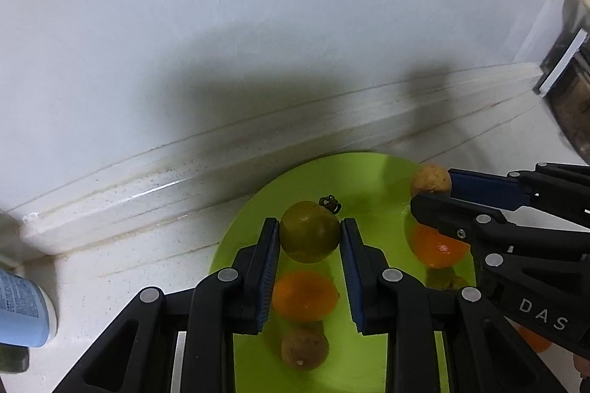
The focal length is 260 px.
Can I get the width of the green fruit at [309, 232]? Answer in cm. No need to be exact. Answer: 3 centimetres
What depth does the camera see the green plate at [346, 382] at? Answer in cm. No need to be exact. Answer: 12 centimetres
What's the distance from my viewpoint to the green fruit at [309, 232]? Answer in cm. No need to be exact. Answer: 11 centimetres
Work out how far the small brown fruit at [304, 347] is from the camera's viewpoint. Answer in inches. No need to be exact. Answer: 5 inches
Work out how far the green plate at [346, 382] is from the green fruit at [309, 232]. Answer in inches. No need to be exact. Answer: 5 inches
